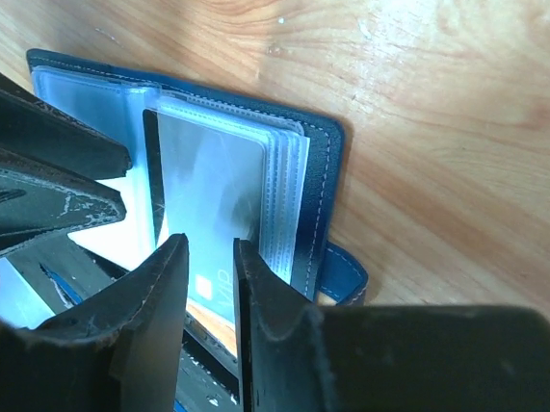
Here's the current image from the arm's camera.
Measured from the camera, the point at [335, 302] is 0.147 meters away.
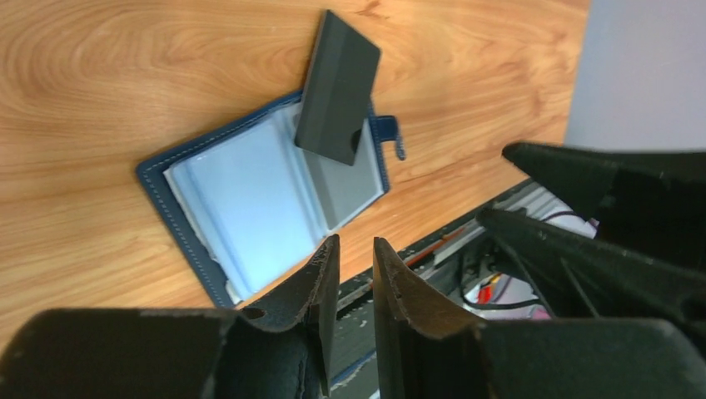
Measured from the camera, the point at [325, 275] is 0.100 meters away.
